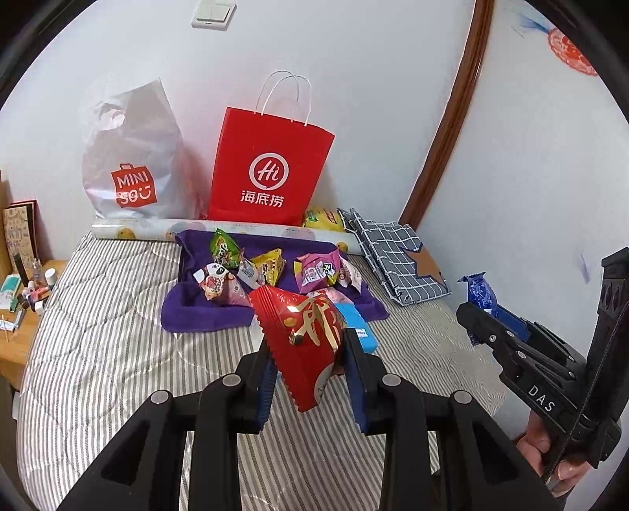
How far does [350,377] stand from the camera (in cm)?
9.3

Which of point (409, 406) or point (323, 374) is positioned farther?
point (323, 374)

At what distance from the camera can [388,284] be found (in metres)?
0.530

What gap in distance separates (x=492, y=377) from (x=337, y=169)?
689 millimetres

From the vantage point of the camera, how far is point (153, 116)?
0.272 meters

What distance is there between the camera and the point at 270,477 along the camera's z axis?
17.9 cm

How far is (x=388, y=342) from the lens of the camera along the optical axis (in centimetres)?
40.5

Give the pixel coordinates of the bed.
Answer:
[102, 322]

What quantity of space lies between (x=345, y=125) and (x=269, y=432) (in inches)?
27.22

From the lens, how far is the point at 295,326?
9.7 centimetres

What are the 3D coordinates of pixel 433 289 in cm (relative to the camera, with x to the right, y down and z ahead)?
(32.7, 4.2, 57.9)

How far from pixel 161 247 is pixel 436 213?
0.822 m

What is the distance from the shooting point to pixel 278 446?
0.696 feet

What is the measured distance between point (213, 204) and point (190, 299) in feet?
0.808

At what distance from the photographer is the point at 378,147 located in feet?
2.113

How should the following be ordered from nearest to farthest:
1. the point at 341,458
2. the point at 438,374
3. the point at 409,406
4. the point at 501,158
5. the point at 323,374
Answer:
the point at 409,406 < the point at 323,374 < the point at 341,458 < the point at 438,374 < the point at 501,158

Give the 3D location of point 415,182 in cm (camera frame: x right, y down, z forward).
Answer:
(38.4, -32.7, 77.5)

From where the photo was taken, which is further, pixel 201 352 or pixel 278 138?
pixel 278 138

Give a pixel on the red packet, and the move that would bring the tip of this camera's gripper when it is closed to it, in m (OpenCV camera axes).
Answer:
(303, 334), offset (-0.002, -0.010, -0.034)
